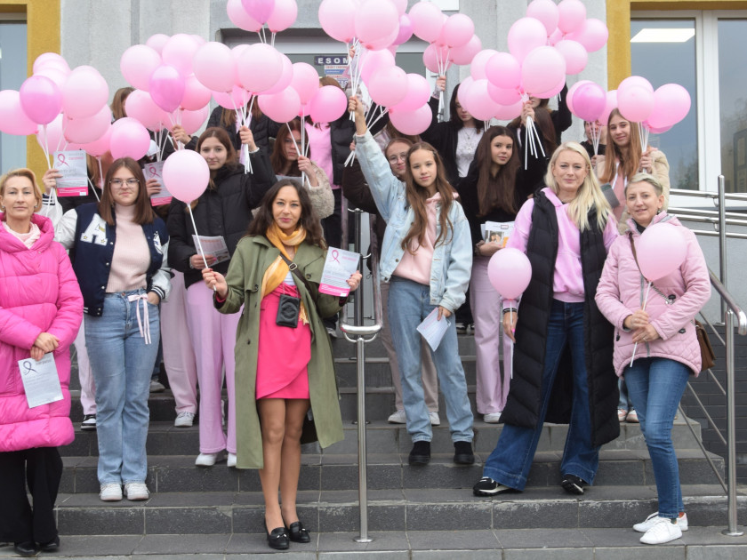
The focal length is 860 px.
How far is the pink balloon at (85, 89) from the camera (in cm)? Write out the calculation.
Edges: (85, 66), (85, 118)
Actual size ≈ 27.4 cm
Apparent size = 118 − 66 = 52 px
Depth = focal length × actual size ÷ apparent size = 860 × 27.4 ÷ 52 = 453.2 cm
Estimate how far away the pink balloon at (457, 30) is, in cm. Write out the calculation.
Edges: (440, 33), (474, 33)
Actual size ≈ 21.5 cm
Apparent size = 474 − 440 = 34 px
Depth = focal length × actual size ÷ apparent size = 860 × 21.5 ÷ 34 = 543.8 cm
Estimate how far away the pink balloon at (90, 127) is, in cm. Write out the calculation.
Edges: (64, 134), (111, 120)
Actual size ≈ 27.1 cm
Apparent size = √((111 − 64)² + (134 − 120)²) = 49 px
Depth = focal length × actual size ÷ apparent size = 860 × 27.1 ÷ 49 = 475.6 cm
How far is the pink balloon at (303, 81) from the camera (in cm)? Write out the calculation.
Edges: (305, 62), (305, 104)
Actual size ≈ 23.7 cm
Apparent size = 104 − 62 = 42 px
Depth = focal length × actual size ÷ apparent size = 860 × 23.7 ÷ 42 = 485.3 cm
